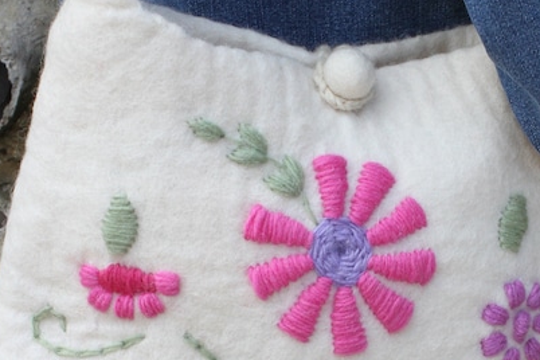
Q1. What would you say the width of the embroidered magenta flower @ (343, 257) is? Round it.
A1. 0.07 m

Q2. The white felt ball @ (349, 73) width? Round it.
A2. 0.02 m

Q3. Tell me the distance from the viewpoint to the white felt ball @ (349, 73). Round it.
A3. 0.59 m

